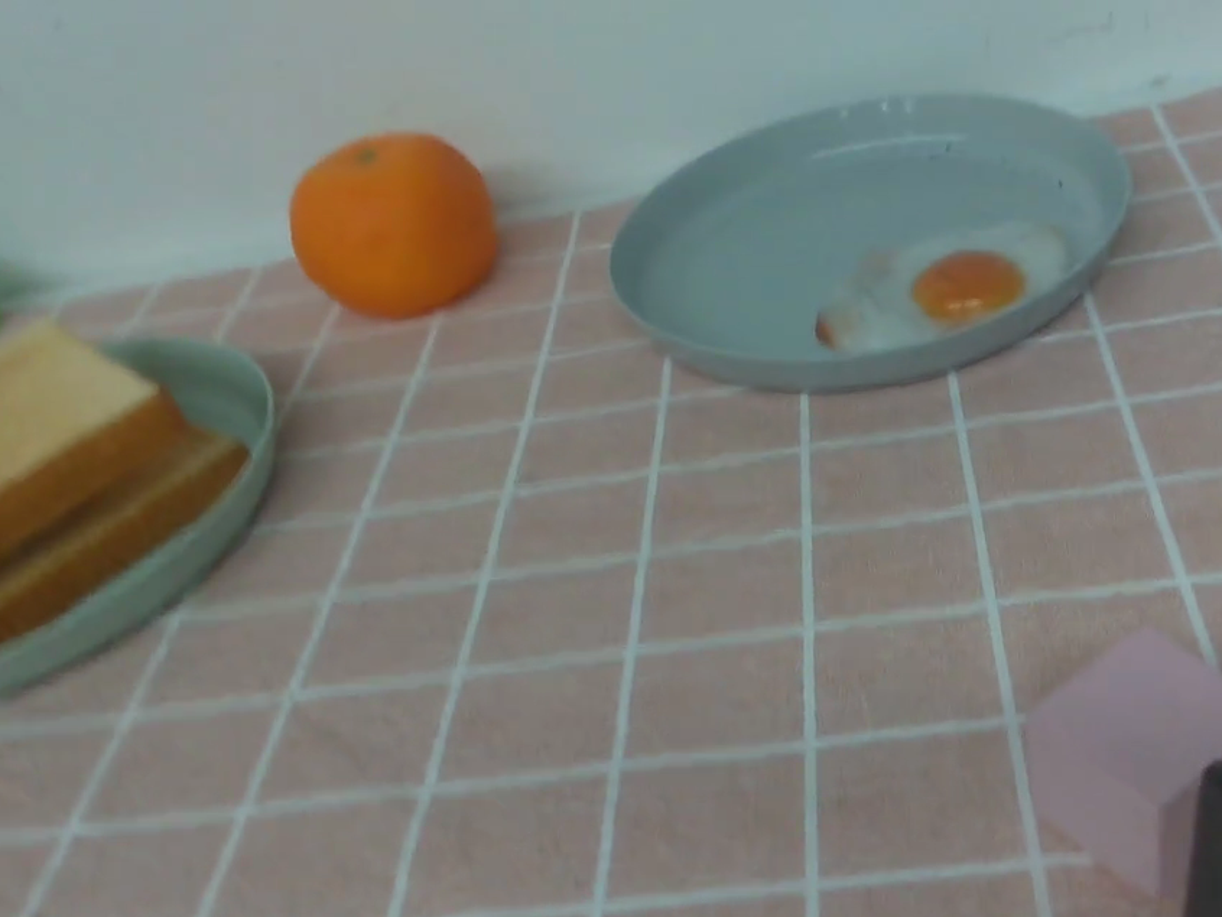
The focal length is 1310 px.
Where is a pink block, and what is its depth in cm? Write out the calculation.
Pixel: (1151, 716)
Edge pixels: (1079, 842), (1200, 660)
Apparent span = sqrt((1200 - 1079)**2 + (842 - 660)**2) = 219 px
Physical span ~ 4.4 cm
Distance from the camera = focal length * physical span / apparent span = 1310 * 4.4 / 219 = 26.3 cm
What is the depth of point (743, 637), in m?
0.345
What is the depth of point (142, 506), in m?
0.413
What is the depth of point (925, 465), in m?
0.384
